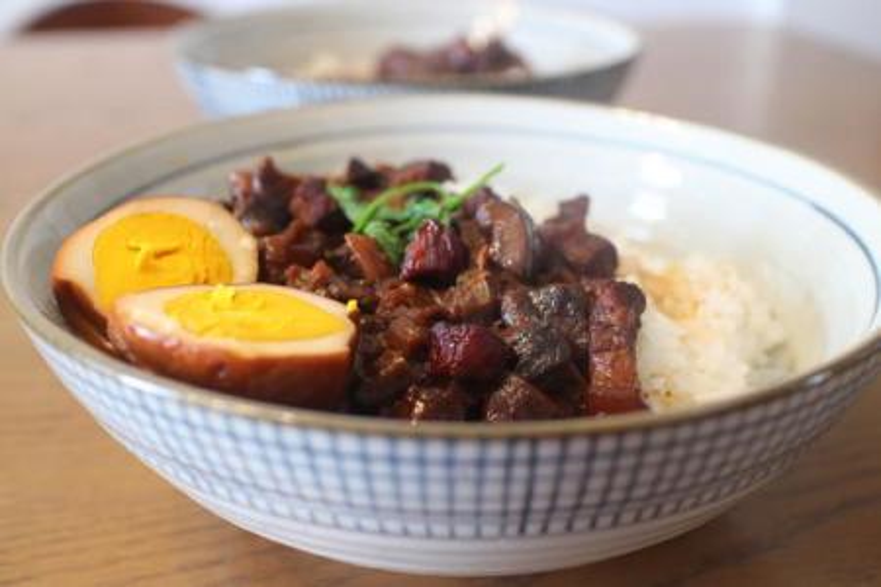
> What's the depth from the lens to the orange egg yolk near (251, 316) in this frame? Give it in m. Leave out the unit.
0.334
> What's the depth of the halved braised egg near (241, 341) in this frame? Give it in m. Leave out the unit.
0.324
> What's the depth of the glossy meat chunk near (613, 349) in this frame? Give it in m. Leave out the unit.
0.361
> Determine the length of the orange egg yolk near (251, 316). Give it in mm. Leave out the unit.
38
